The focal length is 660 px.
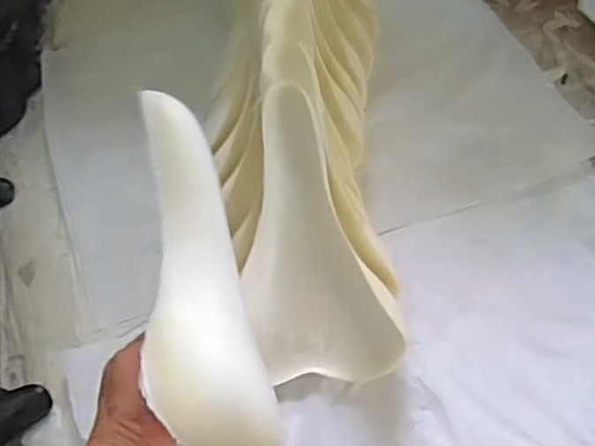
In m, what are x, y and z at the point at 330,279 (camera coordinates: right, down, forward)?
(0.029, 0.049, 0.575)

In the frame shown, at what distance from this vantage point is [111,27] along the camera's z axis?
842 mm

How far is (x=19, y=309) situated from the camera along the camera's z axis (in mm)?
664

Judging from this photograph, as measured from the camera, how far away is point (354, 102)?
685 mm

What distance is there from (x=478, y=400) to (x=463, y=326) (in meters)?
0.072

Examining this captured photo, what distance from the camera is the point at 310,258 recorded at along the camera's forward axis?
576 millimetres

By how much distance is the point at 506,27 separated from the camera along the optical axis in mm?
857

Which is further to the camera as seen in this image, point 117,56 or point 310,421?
point 117,56

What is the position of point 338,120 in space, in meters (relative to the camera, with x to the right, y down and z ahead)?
(0.040, -0.100, 0.645)

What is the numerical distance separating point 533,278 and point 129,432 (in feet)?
1.401

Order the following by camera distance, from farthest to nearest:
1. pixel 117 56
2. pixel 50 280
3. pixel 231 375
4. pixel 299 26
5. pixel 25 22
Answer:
1. pixel 117 56
2. pixel 25 22
3. pixel 50 280
4. pixel 299 26
5. pixel 231 375

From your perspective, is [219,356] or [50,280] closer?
[219,356]

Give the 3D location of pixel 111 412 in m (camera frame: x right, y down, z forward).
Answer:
(-0.126, 0.129, 0.450)

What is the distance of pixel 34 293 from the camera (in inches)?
26.37

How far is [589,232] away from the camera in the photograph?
2.259 feet

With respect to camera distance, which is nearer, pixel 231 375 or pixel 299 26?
pixel 231 375

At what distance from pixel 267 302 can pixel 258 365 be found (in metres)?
0.167

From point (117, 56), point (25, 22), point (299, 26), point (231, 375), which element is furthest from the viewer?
point (117, 56)

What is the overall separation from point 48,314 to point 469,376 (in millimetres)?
411

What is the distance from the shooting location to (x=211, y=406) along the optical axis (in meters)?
0.384

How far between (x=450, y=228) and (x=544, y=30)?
34.7 cm

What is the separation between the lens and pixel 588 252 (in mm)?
681

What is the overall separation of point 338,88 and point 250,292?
0.230m
